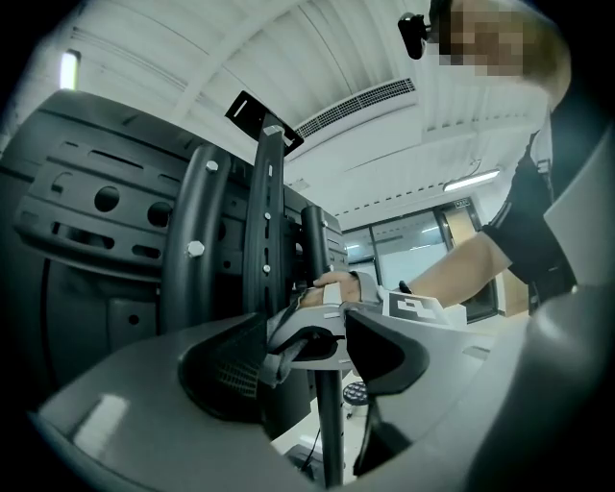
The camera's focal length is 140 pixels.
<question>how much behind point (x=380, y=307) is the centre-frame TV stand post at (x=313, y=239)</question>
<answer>6.5 inches</answer>
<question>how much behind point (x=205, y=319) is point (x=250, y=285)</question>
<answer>3.4 inches</answer>
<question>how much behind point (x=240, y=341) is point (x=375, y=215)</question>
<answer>126.0 inches</answer>
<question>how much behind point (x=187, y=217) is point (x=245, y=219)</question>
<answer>4.0 inches</answer>
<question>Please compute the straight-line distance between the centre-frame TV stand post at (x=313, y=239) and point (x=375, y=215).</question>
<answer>136.5 inches</answer>
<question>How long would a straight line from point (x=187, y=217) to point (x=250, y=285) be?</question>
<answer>4.5 inches</answer>
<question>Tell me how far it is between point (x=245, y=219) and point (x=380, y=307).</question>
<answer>8.1 inches</answer>
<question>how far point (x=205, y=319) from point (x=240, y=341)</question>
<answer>2.5 inches</answer>
